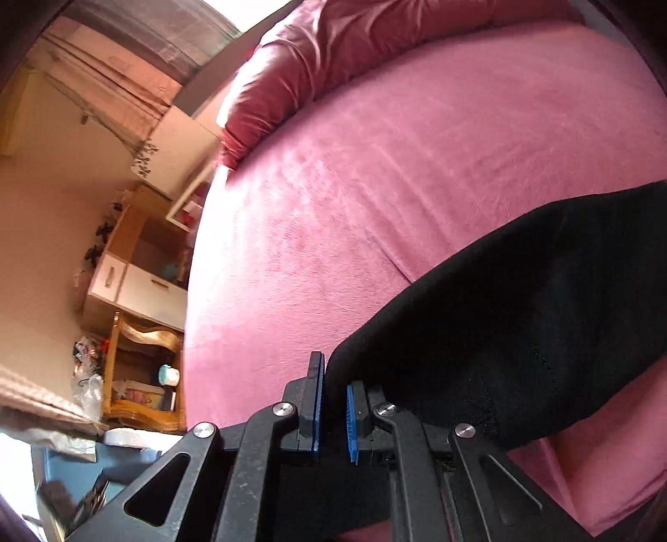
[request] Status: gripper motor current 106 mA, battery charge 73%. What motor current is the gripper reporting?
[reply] 106 mA
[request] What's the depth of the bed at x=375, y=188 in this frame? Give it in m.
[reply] about 0.340 m
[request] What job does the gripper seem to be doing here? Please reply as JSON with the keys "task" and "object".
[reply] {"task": "handling or folding a piece of cloth", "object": "black fabric"}
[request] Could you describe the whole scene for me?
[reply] A two-jawed gripper is at a piece of black fabric lying on a bed with a pink cover, with a shiny dark red bundle of fabric along the far side. The view is tilted, and to the left there are wooden furniture with white drawer fronts, a wooden shelf holding assorted items, and curtains by a bright window.
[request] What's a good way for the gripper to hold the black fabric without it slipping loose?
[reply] Pinch a thick fold firmly.
